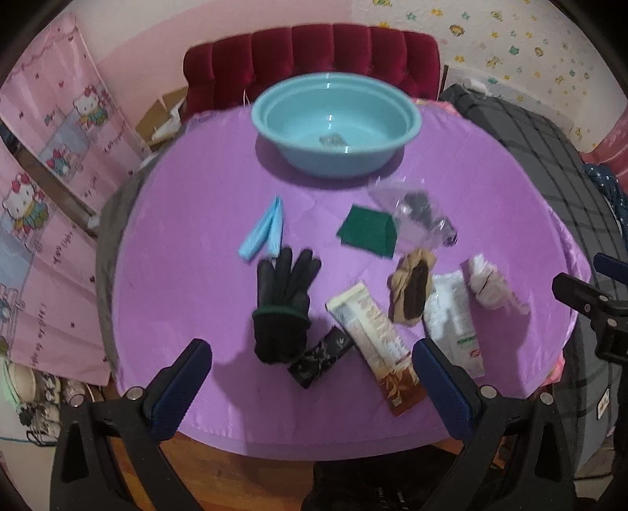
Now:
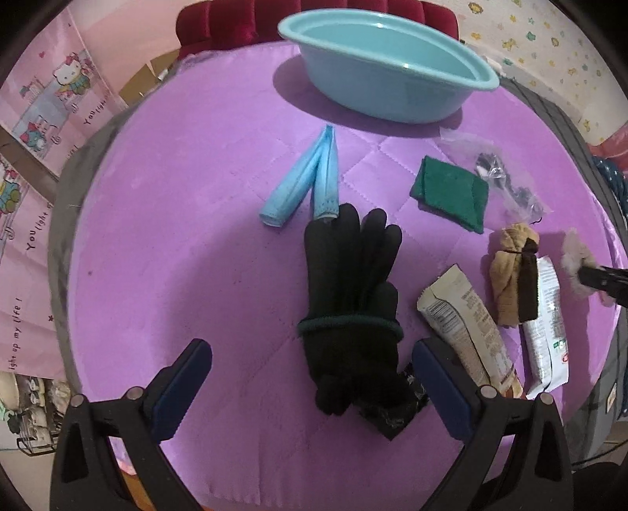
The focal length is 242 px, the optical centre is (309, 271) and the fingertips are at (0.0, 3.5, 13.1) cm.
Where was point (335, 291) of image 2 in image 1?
[270, 296]
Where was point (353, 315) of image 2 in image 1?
[276, 308]
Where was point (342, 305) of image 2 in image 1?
[273, 303]
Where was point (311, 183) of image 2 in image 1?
[266, 235]
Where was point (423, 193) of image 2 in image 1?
[342, 234]
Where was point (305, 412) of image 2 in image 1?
[258, 371]
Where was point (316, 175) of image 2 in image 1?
[269, 230]
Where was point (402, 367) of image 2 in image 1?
[314, 343]
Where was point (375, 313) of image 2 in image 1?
[290, 308]
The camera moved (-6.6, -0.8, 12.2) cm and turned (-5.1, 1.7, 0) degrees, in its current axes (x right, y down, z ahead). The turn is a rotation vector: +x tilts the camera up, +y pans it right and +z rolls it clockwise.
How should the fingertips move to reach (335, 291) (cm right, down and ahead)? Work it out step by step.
Match in image 1: (270, 296)
Lens distortion: small
With the camera's turn undone = (270, 296) rotated by (5.1, -1.7, 0) degrees = (263, 274)
Disparity in x = 263 − 335 = -72 px
Pixels from centre = 263 − 309 = -46 px
Depth = (focal length × move right − pixels from centre × move ahead) / disparity = (242 × (-6.6) − (-46) × 12.2) / (-72) = (-1597.2 − (-561.2)) / (-72) = -1036 / (-72) = 14.4 cm
Right of the camera = (x − centre x) × depth / focal length = (335 − 309) × 14.4 / 242 = 1.5 cm
Down from the camera = (y − centre y) × depth / focal length = (291 − 271) × 14.4 / 242 = 1.2 cm
Offset = (right, down, depth) − fingertips = (1.5, 1.2, 14.4) − (0.0, 3.5, 13.1) = (1.5, -2.3, 1.3) cm
Between the fingers? no
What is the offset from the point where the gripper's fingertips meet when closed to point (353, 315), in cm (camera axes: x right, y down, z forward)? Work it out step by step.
Match in image 1: (276, 308)
Lens distortion: small
With the camera's turn undone = (276, 308) rotated by (5.1, -1.7, 0) degrees = (269, 286)
Disparity in x = 269 − 353 = -84 px
Pixels from centre = 269 − 309 = -40 px
Depth = (focal length × move right − pixels from centre × move ahead) / disparity = (242 × (-6.6) − (-40) × 12.2) / (-84) = (-1597.2 − (-488)) / (-84) = -1109.2 / (-84) = 13.2 cm
Right of the camera = (x − centre x) × depth / focal length = (353 − 309) × 13.2 / 242 = 2.4 cm
Down from the camera = (y − centre y) × depth / focal length = (315 − 271) × 13.2 / 242 = 2.4 cm
Offset = (right, down, depth) − fingertips = (2.4, 2.4, 13.2) − (0.0, 3.5, 13.1) = (2.4, -1.1, 0.1) cm
Between the fingers? maybe
